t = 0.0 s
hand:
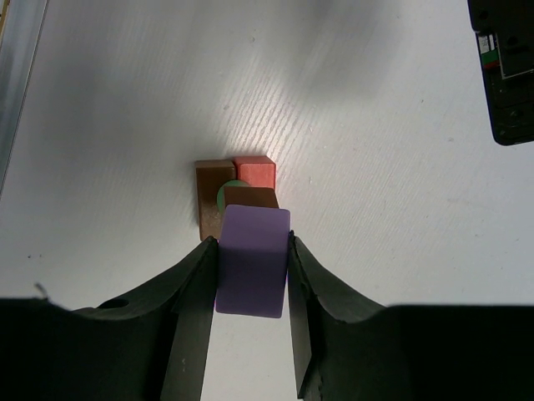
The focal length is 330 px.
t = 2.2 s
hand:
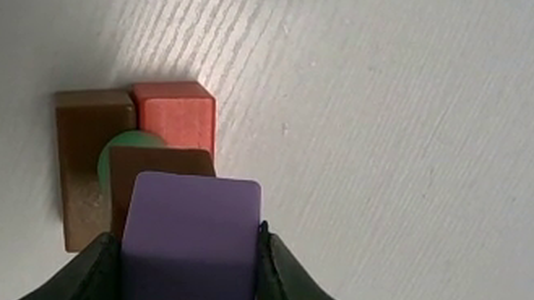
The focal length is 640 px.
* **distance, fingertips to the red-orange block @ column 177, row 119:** 10.4 cm.
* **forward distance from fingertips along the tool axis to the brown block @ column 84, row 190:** 6.9 cm.
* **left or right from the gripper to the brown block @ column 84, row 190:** Left.
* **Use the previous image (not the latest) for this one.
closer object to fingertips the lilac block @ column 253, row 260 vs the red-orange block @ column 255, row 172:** The lilac block.
